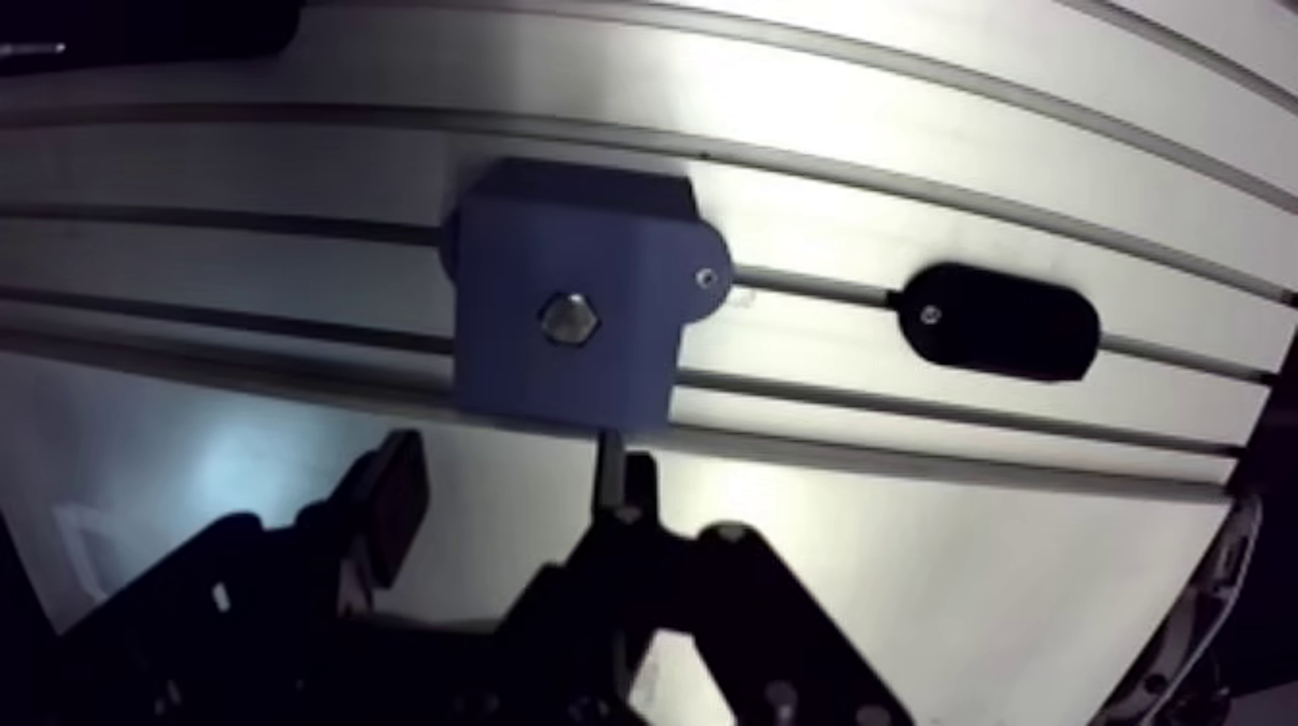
depth reading for the bolt located at <570, 321>	23.6 cm.
width across the bolt located at <570, 321>	1.7 cm.
